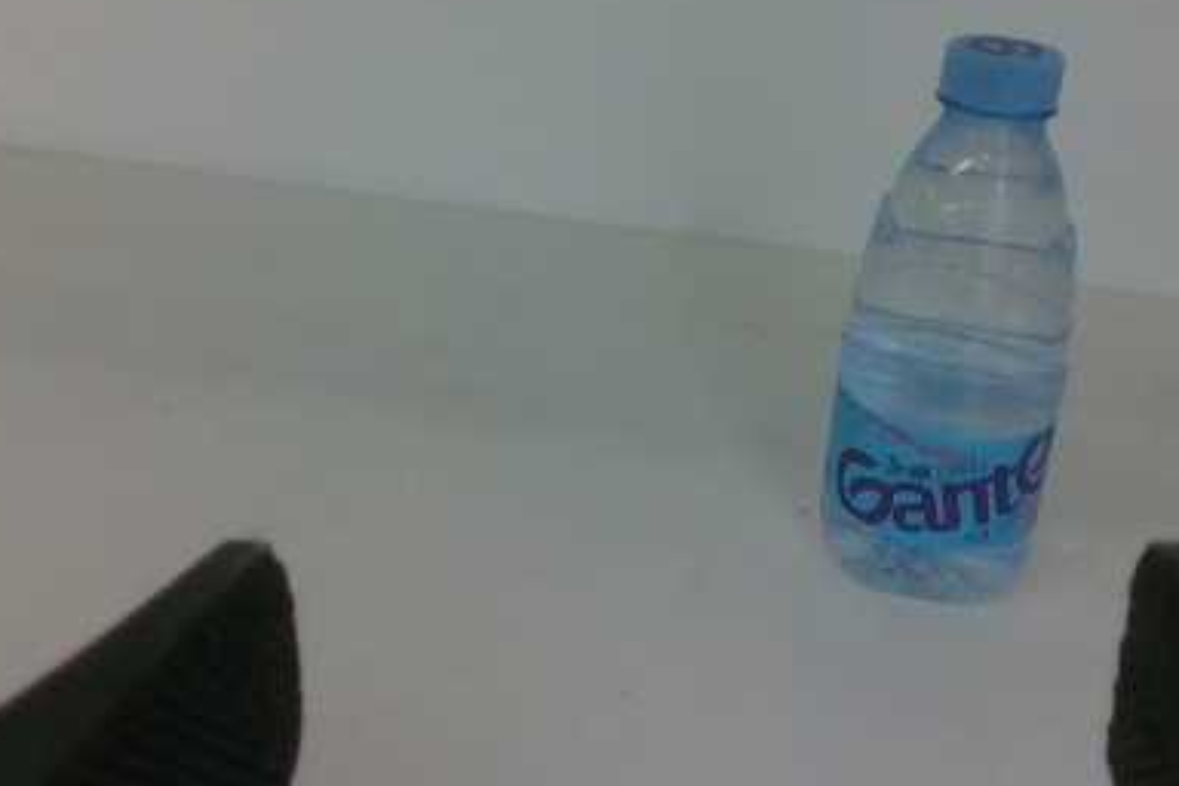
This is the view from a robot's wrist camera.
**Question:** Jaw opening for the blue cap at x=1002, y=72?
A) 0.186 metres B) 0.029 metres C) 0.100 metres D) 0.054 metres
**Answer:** B) 0.029 metres

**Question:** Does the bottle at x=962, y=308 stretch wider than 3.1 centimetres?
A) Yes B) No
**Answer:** A) Yes

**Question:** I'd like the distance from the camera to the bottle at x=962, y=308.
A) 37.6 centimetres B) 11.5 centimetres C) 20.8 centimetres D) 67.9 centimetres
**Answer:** A) 37.6 centimetres

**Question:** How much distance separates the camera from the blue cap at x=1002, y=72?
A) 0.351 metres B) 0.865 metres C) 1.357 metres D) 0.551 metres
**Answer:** A) 0.351 metres

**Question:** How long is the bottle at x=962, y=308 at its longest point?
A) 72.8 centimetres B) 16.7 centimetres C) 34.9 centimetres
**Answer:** B) 16.7 centimetres

